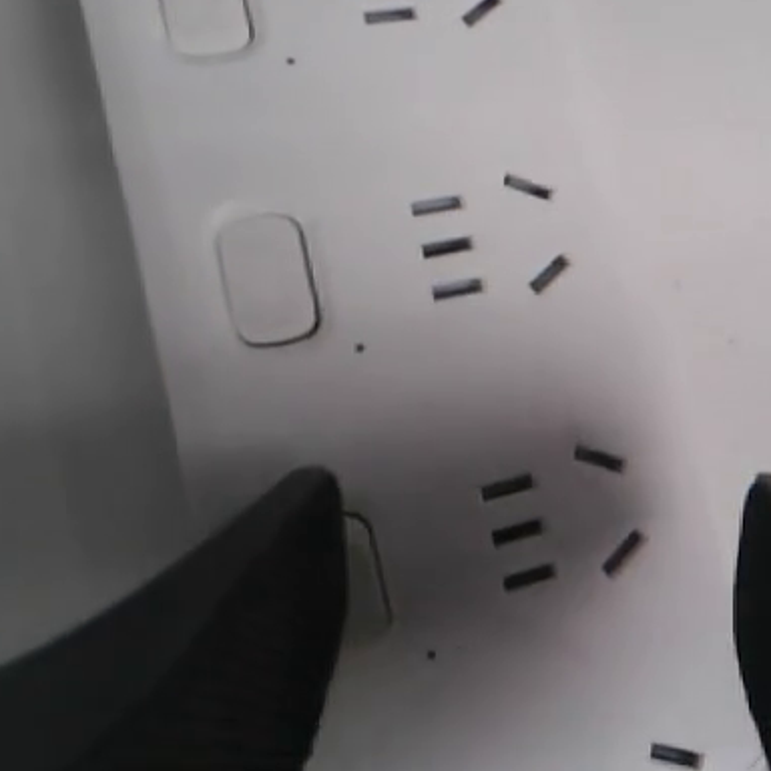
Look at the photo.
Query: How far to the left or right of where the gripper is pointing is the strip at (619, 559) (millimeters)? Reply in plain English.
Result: Estimate: 12 millimeters to the right.
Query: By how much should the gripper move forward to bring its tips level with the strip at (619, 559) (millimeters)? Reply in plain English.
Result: 20 millimeters.
